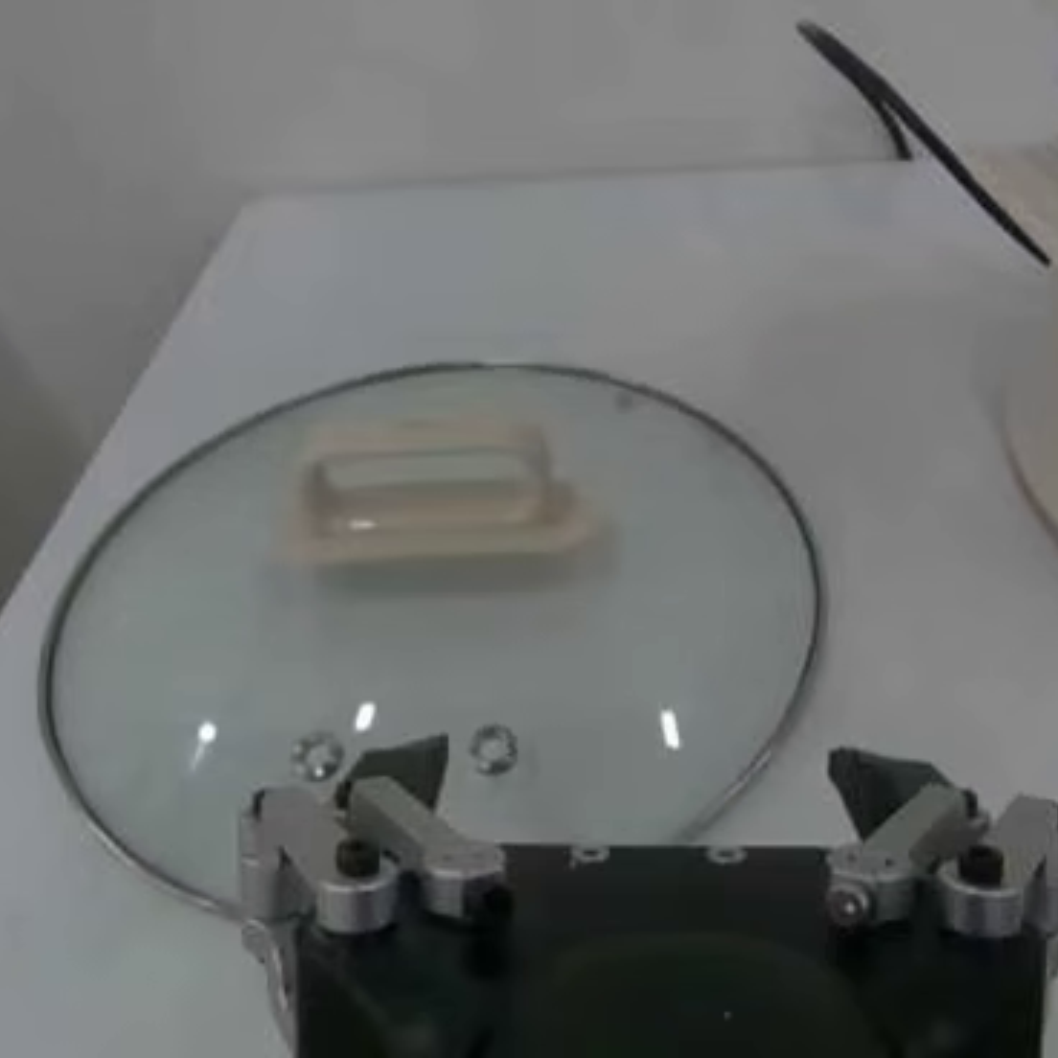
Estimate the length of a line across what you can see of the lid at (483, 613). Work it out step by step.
Real size: about 26.7 cm
Edges: (45, 686), (814, 559)
Size in pixels = sqrt((814 - 45)^2 + (686 - 559)^2) = 779 px
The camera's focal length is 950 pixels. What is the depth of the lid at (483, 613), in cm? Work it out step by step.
Distance = focal length * real size / size in pixels = 950 * 26.7 / 779 = 32.6 cm
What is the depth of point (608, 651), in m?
0.31
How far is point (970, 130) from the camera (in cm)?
63.1
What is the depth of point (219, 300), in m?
0.52
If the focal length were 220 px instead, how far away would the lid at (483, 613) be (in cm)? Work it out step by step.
Distance = focal length * real size / size in pixels = 220 * 26.7 / 779 = 7.5 cm
